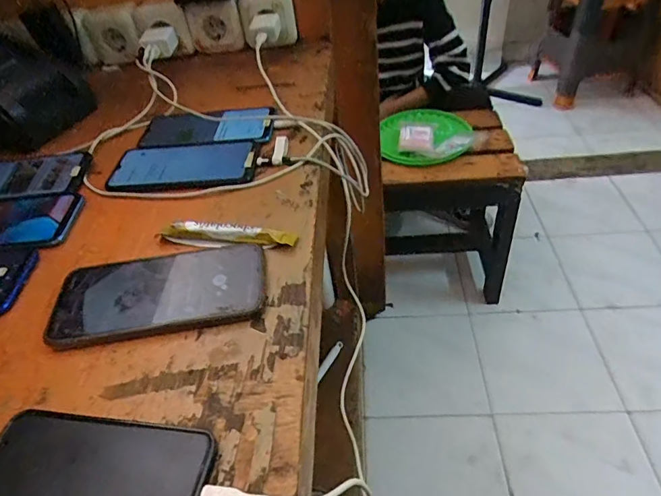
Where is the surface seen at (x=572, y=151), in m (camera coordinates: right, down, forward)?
(1.253, -0.497, 2.406)

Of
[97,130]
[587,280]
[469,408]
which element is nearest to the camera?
[97,130]

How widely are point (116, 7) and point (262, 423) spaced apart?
26.90 inches

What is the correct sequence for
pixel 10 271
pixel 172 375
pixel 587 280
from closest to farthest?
pixel 172 375 < pixel 10 271 < pixel 587 280

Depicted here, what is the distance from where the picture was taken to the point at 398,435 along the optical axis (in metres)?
1.08

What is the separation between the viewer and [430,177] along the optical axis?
105.8cm

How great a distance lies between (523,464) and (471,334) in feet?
1.16

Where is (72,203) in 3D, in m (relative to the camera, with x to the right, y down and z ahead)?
(-0.267, -0.046, 0.482)

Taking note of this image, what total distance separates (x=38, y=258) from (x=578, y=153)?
254.6cm

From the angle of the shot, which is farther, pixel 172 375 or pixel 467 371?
pixel 467 371

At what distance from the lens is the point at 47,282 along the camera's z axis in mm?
416

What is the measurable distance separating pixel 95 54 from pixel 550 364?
1224 mm

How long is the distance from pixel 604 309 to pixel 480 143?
0.67m

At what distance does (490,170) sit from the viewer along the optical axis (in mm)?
1070

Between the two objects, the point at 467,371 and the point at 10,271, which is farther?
the point at 467,371

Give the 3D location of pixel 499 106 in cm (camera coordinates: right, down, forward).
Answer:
(87.6, -73.3, 241.5)

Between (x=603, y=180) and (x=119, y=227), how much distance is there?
2.10 meters

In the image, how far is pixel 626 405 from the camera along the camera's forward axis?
45.03 inches

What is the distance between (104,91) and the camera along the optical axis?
2.095 ft

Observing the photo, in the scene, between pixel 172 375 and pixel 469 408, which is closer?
pixel 172 375

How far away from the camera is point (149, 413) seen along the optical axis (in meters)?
0.32

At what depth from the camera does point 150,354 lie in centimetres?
35.0

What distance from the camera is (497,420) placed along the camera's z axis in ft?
3.62
